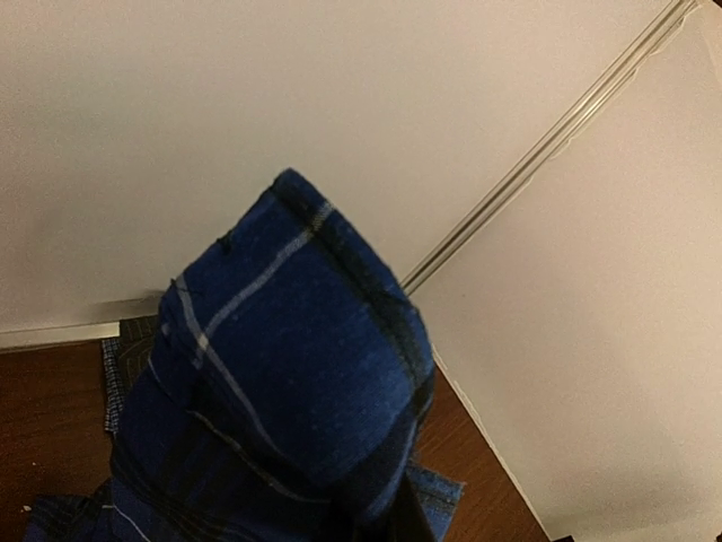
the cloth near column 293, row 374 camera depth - 7 centimetres
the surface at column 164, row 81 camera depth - 24 centimetres
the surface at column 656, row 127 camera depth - 52 centimetres
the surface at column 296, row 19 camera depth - 26 centimetres
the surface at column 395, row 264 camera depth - 77 centimetres
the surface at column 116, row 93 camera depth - 22 centimetres
